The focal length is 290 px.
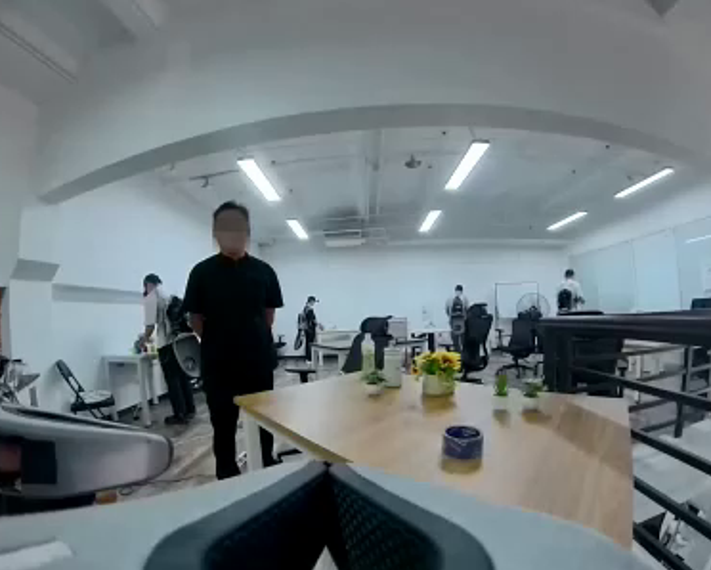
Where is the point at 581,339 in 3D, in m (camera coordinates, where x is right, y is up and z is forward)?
(1.296, -0.271, 1.420)

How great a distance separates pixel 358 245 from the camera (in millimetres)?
5977

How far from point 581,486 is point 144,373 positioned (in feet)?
11.423

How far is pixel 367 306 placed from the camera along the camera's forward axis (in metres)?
5.819

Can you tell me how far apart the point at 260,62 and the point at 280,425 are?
1.970 metres

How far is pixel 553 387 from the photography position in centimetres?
141.6

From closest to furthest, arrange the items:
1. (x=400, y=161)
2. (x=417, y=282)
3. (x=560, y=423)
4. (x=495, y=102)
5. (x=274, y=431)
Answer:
(x=560, y=423) → (x=274, y=431) → (x=495, y=102) → (x=400, y=161) → (x=417, y=282)

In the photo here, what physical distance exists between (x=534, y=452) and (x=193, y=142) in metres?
2.093

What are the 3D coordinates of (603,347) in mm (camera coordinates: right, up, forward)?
(1486, -321, 1434)

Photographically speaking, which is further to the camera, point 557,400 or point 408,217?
point 408,217

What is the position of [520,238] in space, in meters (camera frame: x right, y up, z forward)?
(3.494, 1.052, 5.808)

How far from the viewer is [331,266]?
5956 mm

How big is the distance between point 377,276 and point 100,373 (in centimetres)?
487.7

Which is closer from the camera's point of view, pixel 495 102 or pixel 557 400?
pixel 557 400

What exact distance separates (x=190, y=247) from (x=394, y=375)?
4.451m

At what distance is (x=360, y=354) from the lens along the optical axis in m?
2.192

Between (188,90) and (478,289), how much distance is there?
18.576 ft

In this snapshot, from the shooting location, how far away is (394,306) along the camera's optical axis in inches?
228.00

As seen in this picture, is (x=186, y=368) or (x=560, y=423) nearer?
(x=560, y=423)

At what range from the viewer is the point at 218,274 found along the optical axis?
132.6 cm

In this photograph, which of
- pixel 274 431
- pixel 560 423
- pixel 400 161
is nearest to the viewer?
pixel 560 423

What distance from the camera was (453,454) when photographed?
0.539 meters

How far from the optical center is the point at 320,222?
6.020 meters
